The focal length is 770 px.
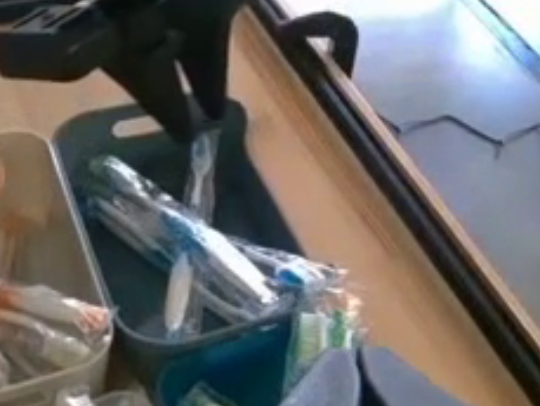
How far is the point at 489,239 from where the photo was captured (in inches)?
69.85

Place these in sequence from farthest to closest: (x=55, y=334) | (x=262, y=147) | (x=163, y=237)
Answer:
(x=262, y=147) → (x=163, y=237) → (x=55, y=334)

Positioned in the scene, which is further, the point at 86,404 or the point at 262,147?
the point at 262,147

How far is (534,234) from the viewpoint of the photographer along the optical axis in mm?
1799

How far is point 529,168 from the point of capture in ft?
6.419

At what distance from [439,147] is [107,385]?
166.2 cm

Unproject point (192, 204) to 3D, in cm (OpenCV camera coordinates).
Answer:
(-5.4, 0.1, 54.1)

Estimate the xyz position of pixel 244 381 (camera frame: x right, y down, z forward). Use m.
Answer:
(-0.015, 0.109, 0.463)

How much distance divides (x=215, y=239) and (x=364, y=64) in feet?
5.824

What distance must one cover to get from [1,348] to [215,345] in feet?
0.418

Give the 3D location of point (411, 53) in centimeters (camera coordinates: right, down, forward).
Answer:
(41.8, -43.8, 225.5)

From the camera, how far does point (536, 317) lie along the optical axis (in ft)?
5.353

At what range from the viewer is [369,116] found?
682 mm

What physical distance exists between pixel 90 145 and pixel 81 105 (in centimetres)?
13.0

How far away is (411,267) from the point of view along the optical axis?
1.933ft

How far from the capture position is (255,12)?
2.588 ft

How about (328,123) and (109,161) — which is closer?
(109,161)

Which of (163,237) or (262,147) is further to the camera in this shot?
(262,147)

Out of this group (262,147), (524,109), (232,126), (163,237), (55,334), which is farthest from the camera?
(524,109)

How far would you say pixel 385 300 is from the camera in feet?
1.852

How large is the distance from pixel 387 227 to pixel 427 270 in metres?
0.050

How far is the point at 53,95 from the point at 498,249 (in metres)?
1.319

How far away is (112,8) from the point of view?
36.4 cm
